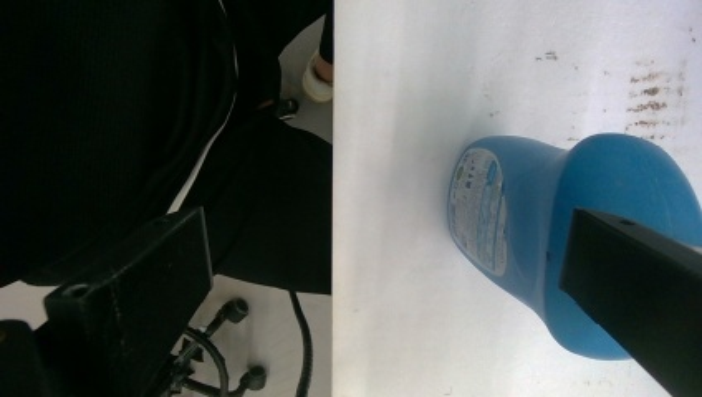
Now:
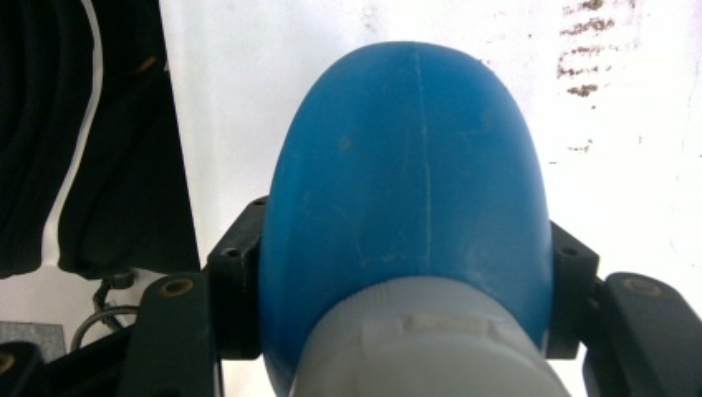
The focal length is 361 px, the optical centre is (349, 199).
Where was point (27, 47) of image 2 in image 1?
[200, 88]
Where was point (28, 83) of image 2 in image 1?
[195, 116]
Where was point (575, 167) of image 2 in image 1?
hidden
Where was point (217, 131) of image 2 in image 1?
[362, 164]
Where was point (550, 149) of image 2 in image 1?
hidden
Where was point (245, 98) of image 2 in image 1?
[388, 140]
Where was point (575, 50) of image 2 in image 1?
[637, 123]
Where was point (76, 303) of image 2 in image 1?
hidden
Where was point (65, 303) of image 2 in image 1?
hidden
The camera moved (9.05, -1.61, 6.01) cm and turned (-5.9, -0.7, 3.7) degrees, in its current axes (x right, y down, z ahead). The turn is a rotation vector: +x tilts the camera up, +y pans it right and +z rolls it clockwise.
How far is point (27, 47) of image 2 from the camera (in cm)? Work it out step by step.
Same point in image 1: (200, 88)
Lens distortion: small
Without the rotation = (200, 88) rotated by (5.9, 0.7, -3.7) degrees = (192, 57)
Disparity in x = 192 - 27 = 165 px
Pixels from centre = 192 - 349 = -157 px
Depth = (focal length * move right - pixels from centre * move ahead) / disparity = (361 * 9.05 - (-157) * 6.01) / 165 = (3267.05 - (-943.57)) / 165 = 4210.62 / 165 = 25.5 cm
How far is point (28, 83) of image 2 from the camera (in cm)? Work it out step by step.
Same point in image 1: (195, 116)
Lens distortion: small
Without the rotation = (195, 116) rotated by (5.9, 0.7, -3.7) degrees = (190, 87)
Disparity in x = 190 - 28 = 162 px
Pixels from centre = 190 - 349 = -159 px
Depth = (focal length * move right - pixels from centre * move ahead) / disparity = (361 * 9.05 - (-159) * 6.01) / 162 = (3267.05 - (-955.59)) / 162 = 4222.64 / 162 = 26.1 cm
